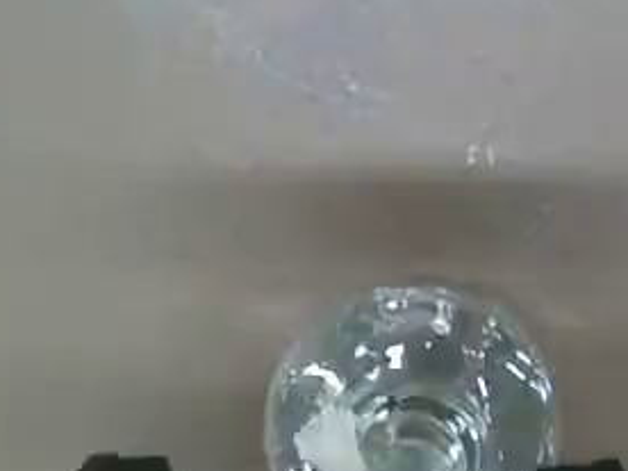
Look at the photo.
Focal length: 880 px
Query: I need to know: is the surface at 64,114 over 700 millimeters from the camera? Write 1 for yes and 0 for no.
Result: 0
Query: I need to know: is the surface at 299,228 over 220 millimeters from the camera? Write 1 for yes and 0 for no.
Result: 1
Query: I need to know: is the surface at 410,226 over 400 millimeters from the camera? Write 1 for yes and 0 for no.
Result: 0
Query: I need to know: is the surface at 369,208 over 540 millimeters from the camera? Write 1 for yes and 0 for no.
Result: 0
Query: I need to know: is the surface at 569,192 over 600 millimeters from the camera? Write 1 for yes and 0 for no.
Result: 0
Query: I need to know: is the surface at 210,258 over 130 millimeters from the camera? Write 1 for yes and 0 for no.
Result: 1
